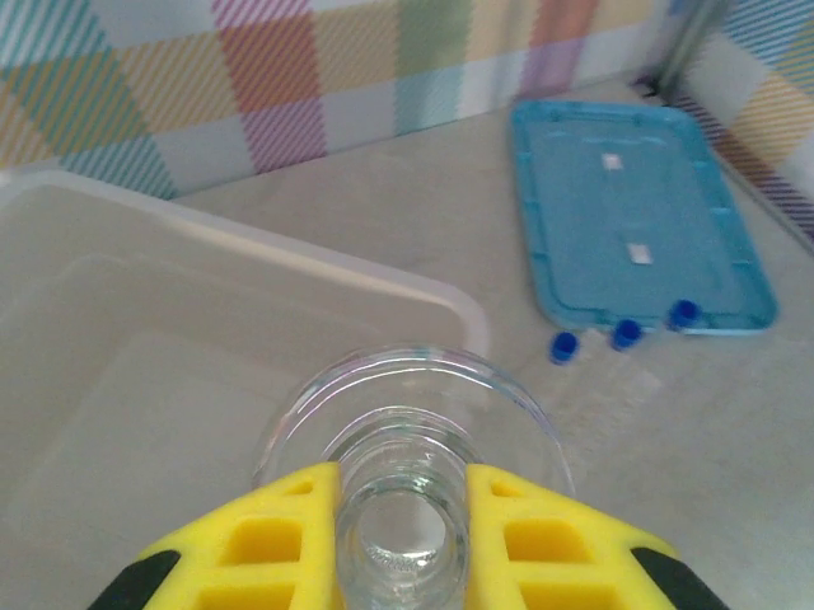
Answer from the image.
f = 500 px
> Any idea how wide the blue lid at x=634, y=228 is?
A: 73.6 centimeters
B: 24.7 centimeters
C: 126.8 centimeters
D: 42.7 centimeters
B
> Please tell me the depth of the blue lid at x=634, y=228 as seen from the camera.
A: 54.8 centimeters
B: 17.3 centimeters
C: 97.8 centimeters
D: 30.8 centimeters
A
